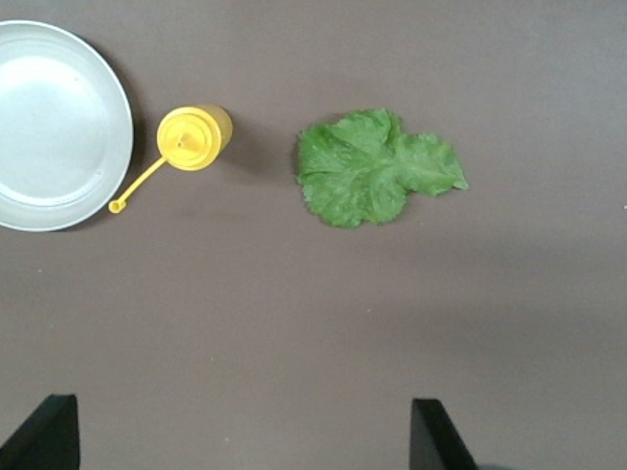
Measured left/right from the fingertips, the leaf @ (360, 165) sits 86 millimetres right.
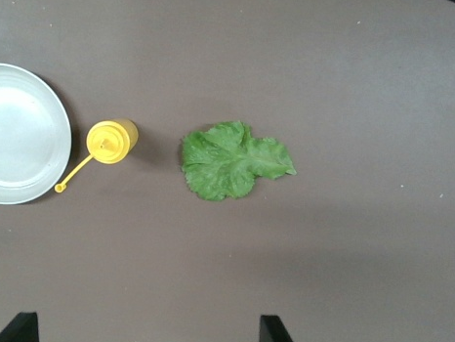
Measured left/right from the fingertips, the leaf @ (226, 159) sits 86 millimetres right.
